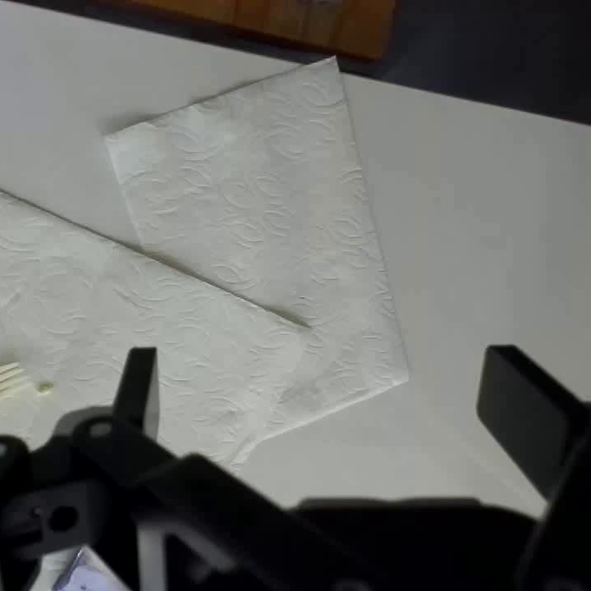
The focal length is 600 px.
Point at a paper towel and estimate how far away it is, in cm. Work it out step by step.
Position in the image: (239, 169)
Edge pixels: (218, 96), (328, 411)
Apparent span = √((328 - 218)² + (411 - 96)²) = 334 px
Actual span ≈ 27.5 cm
Distance from the camera = focal length × actual span / apparent span = 600 × 27.5 / 334 = 49.4 cm
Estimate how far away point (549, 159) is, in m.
0.501
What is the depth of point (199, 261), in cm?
46.2
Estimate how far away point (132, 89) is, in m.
0.421
